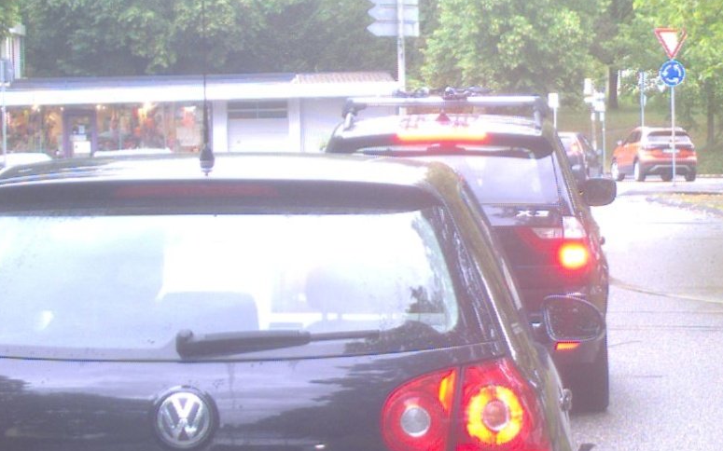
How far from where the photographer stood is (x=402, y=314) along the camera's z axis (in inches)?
279

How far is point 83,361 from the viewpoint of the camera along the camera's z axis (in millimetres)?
6848

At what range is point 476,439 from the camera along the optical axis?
6.95 metres

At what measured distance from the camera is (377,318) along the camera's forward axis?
6.72m

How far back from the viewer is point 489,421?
22.1 ft

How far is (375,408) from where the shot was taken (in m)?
6.67

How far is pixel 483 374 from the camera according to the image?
6570mm

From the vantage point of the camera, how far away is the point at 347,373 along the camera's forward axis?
665 cm

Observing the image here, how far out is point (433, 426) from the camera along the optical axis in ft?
21.9
